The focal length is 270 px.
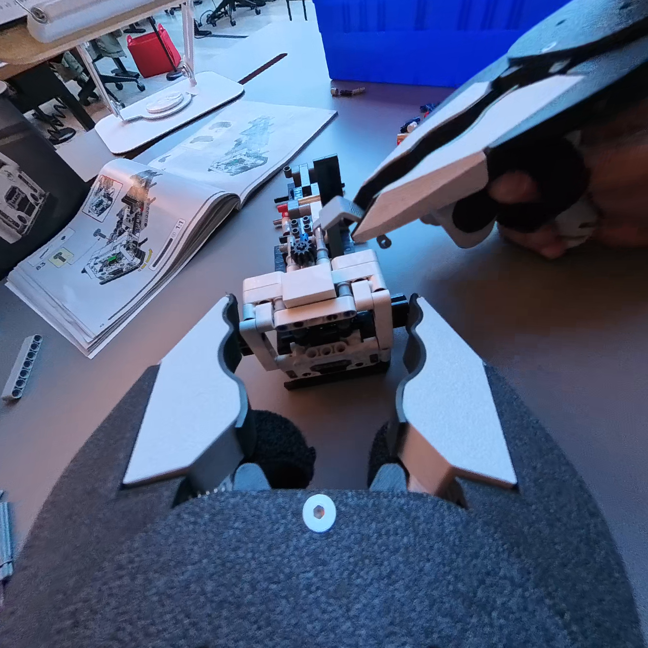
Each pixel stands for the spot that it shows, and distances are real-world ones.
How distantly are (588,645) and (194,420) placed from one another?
0.081 meters

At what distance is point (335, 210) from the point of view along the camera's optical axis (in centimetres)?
14.4

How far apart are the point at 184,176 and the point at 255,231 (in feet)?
0.460

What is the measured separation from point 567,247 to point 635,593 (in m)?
0.179

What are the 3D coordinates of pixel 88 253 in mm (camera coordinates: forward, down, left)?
(277, -72, 240)

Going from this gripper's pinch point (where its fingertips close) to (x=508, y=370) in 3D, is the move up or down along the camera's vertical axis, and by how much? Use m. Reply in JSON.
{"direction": "down", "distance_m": 0.041}

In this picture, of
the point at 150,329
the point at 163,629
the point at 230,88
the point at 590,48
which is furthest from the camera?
the point at 230,88

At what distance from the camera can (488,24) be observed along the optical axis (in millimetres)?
270

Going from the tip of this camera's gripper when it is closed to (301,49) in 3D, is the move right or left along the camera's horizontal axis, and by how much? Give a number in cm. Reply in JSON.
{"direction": "left", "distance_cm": 4.0}

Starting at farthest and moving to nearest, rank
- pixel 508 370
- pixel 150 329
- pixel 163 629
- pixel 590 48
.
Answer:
pixel 150 329 > pixel 508 370 > pixel 590 48 > pixel 163 629

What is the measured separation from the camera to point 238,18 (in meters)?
3.644

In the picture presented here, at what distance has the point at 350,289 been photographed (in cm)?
12.9

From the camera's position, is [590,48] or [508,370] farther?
[508,370]

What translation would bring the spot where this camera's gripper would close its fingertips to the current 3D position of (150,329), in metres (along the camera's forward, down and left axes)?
(0.066, 0.019, 0.140)

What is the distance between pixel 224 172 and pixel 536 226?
30.3cm

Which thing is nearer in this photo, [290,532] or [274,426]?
[290,532]

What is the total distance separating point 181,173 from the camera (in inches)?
12.59

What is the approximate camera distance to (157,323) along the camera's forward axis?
220mm

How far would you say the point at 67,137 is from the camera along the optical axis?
99.34 inches

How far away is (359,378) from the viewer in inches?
6.70

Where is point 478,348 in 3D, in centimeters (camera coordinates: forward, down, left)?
(16.8, 1.5, -9.5)

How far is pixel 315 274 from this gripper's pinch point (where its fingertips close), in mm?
28

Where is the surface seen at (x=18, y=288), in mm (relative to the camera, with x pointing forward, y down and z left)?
(271, -35, 305)

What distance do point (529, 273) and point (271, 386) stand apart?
0.192 meters

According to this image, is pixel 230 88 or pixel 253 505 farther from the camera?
pixel 230 88

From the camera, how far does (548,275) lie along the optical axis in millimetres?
184

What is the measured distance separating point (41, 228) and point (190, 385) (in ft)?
1.189
